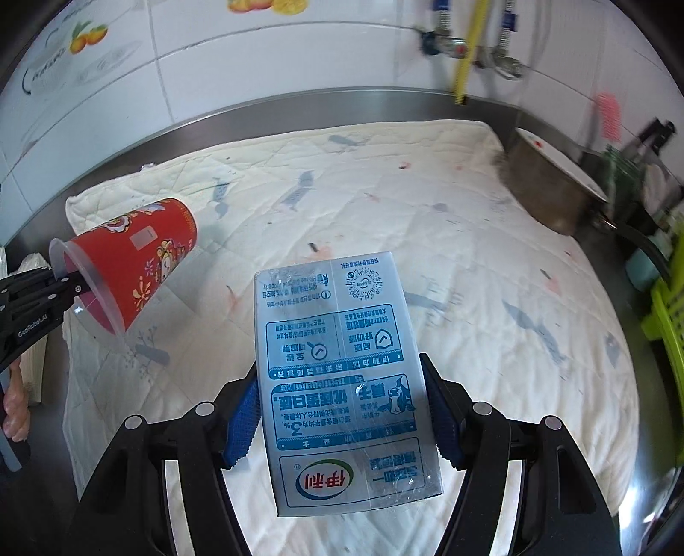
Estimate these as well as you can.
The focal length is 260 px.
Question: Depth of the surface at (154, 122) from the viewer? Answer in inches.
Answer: 9.1 in

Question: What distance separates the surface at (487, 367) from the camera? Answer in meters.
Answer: 0.186 m

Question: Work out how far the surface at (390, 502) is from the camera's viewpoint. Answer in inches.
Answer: 2.7 in

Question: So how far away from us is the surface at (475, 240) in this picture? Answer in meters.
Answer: 0.270 m

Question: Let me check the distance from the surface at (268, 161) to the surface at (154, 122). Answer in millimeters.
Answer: 182 mm

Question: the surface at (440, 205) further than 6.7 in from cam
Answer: yes

